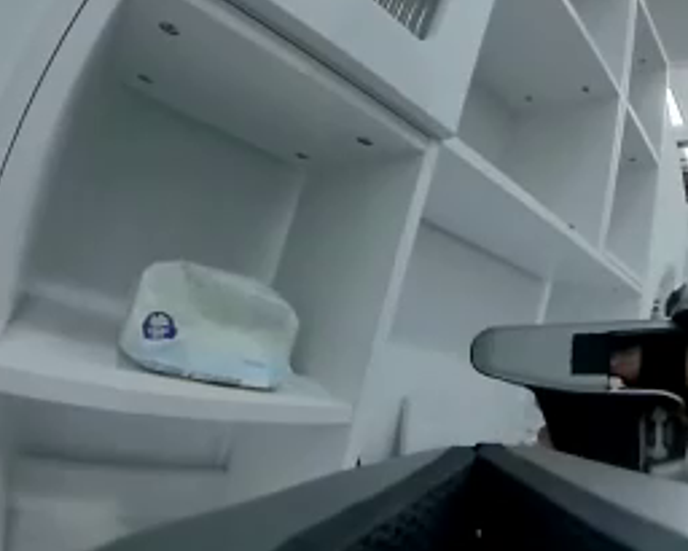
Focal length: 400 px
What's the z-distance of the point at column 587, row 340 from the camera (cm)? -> Approx. 16.0 cm
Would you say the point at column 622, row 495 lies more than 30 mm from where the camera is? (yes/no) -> Yes
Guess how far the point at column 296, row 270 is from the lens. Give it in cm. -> Approx. 48.5 cm
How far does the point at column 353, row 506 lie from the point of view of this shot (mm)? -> Approx. 82 mm
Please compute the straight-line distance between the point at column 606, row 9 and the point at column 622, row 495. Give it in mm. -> Approx. 951 mm
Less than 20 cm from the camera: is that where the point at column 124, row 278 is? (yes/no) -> No
